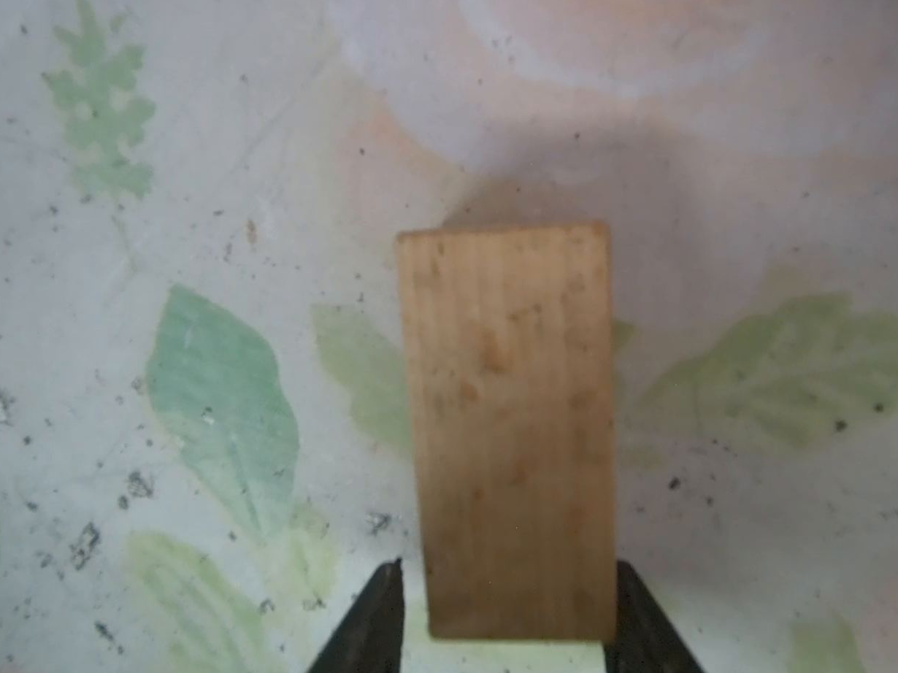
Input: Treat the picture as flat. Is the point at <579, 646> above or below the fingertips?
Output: below
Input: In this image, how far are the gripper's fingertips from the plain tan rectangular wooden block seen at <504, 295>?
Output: 5.9cm
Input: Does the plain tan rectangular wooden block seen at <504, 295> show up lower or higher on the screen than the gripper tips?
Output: higher
